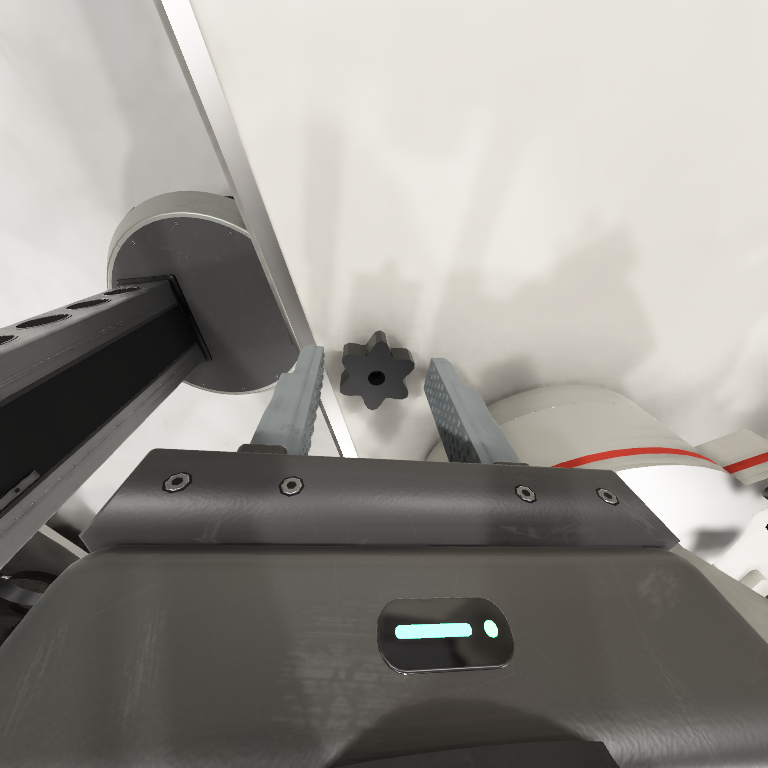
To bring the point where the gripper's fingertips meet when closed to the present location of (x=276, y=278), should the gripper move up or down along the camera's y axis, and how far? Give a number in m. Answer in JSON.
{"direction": "up", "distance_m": 0.046}

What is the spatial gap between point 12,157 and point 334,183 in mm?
1228

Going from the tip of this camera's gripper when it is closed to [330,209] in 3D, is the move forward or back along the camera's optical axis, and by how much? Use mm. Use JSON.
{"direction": "back", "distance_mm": 28}

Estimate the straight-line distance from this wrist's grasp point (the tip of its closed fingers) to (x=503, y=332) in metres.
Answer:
0.07

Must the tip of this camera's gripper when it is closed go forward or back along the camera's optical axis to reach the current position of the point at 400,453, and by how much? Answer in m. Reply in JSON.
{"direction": "forward", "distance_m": 0.054}

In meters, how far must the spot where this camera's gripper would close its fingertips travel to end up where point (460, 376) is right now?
0.06

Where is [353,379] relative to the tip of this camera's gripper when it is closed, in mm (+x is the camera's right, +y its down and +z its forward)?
(-11, 6, -11)

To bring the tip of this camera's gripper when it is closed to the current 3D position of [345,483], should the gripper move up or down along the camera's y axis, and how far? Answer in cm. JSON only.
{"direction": "down", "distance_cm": 2.9}

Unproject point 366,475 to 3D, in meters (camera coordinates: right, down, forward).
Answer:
(-0.004, 0.020, 0.062)

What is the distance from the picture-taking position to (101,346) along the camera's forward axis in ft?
1.61

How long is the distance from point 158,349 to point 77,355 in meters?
0.17

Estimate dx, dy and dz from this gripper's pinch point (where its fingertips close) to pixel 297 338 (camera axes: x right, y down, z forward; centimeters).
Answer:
(-4.6, -1.8, 1.5)

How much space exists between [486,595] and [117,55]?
118.3cm

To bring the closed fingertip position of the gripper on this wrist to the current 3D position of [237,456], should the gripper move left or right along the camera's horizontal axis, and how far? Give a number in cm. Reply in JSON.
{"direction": "left", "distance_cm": 2.7}

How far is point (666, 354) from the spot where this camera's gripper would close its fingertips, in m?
0.18

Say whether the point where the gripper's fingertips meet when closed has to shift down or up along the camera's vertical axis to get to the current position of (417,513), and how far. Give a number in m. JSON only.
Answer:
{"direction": "down", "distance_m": 0.033}

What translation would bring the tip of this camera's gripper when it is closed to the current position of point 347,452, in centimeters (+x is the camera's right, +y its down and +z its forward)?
(-2.4, 6.0, 6.6)

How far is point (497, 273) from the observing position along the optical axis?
0.474ft

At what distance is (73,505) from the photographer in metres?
1.44

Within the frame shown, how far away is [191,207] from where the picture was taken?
2.071 feet
